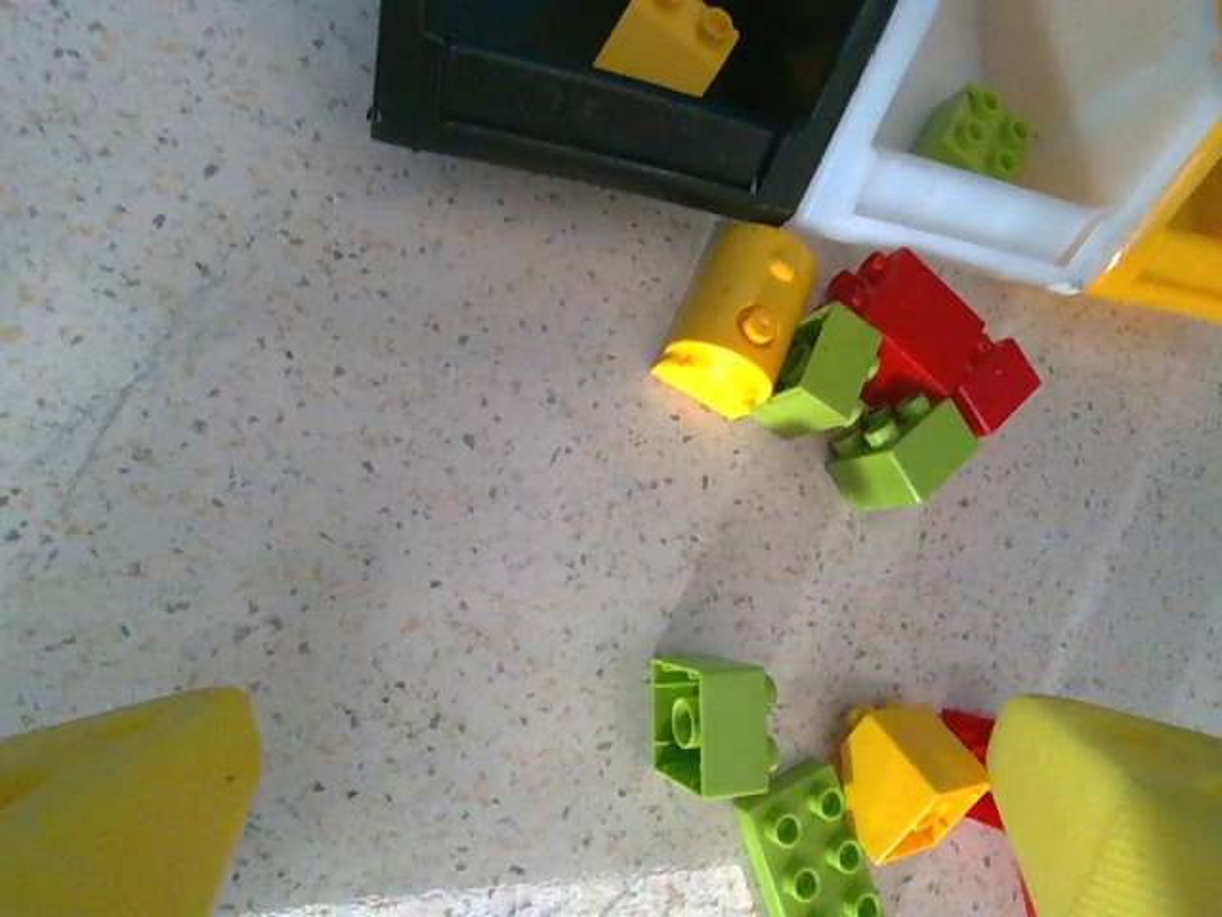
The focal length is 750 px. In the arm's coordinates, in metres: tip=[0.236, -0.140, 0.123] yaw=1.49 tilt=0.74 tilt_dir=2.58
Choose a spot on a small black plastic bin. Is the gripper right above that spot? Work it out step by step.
Small black plastic bin: pixel (489, 81)
Where the gripper would land: (457, 655)
Error right in the picture: about -0.005 m (measured in the arm's xy plane; from this camera angle, the point appears right of the landing spot)
Error up in the picture: about 0.139 m
Picture right, in the arm's axes = (cos(yaw), sin(yaw)) = (cos(1.49), sin(1.49)) = (0.081, 0.997)
Picture up, in the arm's axes = (-sin(yaw), cos(yaw)) = (-0.997, 0.081)
Move = error right * picture right + error up * picture up = -0.005 * (0.081, 0.997) + 0.139 * (-0.997, 0.081) = (-0.139, 0.006) m
New position = tip + move = (0.236, -0.140) + (-0.139, 0.006) = (0.097, -0.134) m
Distance to move = sqrt((-0.139)^2 + 0.006^2) = 0.139 m
Lined up (within 0.02 m)? 0.139 >= 0.02, so no
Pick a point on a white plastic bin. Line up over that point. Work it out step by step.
White plastic bin: pixel (1114, 81)
Where the gripper would land: (457, 655)
Error right in the picture: about 0.201 m
Error up in the picture: about 0.185 m
Picture right, in the arm's axes = (cos(yaw), sin(yaw)) = (cos(1.49), sin(1.49)) = (0.081, 0.997)
Picture up, in the arm's axes = (-sin(yaw), cos(yaw)) = (-0.997, 0.081)
Move = error right * picture right + error up * picture up = 0.201 * (0.081, 0.997) + 0.185 * (-0.997, 0.081) = (-0.168, 0.215) m
New position = tip + move = (0.236, -0.140) + (-0.168, 0.215) = (0.068, 0.075) m
Distance to move = sqrt((-0.168)^2 + 0.215^2) = 0.273 m
Lined up before the move (within 0.02 m)? 0.273 >= 0.02, so no
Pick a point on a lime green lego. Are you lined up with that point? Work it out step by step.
Lime green lego: pixel (808, 860)
Where the gripper would land: (457, 655)
Error right in the picture: about 0.100 m
Error up in the picture: about -0.060 m
Picture right, in the arm's axes = (cos(yaw), sin(yaw)) = (cos(1.49), sin(1.49)) = (0.081, 0.997)
Picture up, in the arm's axes = (-sin(yaw), cos(yaw)) = (-0.997, 0.081)
Move = error right * picture right + error up * picture up = 0.100 * (0.081, 0.997) + (-0.060) * (-0.997, 0.081) = (0.068, 0.095) m
New position = tip + move = (0.236, -0.140) + (0.068, 0.095) = (0.304, -0.045) m
Distance to move = sqrt(0.068^2 + 0.095^2) = 0.117 m
Lined up (within 0.02 m)? 0.117 >= 0.02, so no
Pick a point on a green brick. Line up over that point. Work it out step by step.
Green brick: pixel (833, 352)
Where the gripper would land: (457, 655)
Error right in the picture: about 0.099 m
Error up in the picture: about 0.084 m
Picture right, in the arm's axes = (cos(yaw), sin(yaw)) = (cos(1.49), sin(1.49)) = (0.081, 0.997)
Picture up, in the arm's axes = (-sin(yaw), cos(yaw)) = (-0.997, 0.081)
Move = error right * picture right + error up * picture up = 0.099 * (0.081, 0.997) + 0.084 * (-0.997, 0.081) = (-0.076, 0.106) m
New position = tip + move = (0.236, -0.140) + (-0.076, 0.106) = (0.160, -0.034) m
Distance to move = sqrt((-0.076)^2 + 0.106^2) = 0.130 m
Lined up before the move (within 0.02 m)? 0.130 >= 0.02, so no
